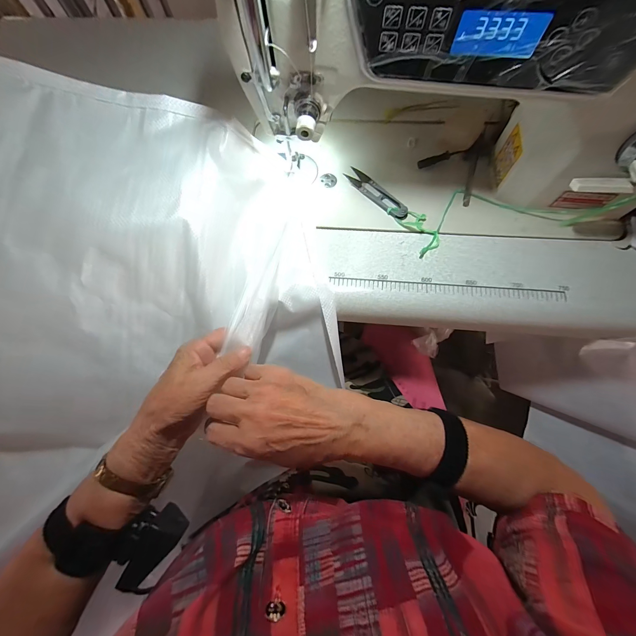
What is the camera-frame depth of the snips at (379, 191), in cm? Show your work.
Opposite edges: (346, 174), (403, 220)
Physical span across the line of sight ≈ 9.4 cm
Span in the image = √((403 - 346)² + (220 - 174)²) = 73 px
Focal length ≈ 290 px
Distance from the camera = focal length · physical span / span in the image = 290 · 9.4 / 73 = 37.3 cm
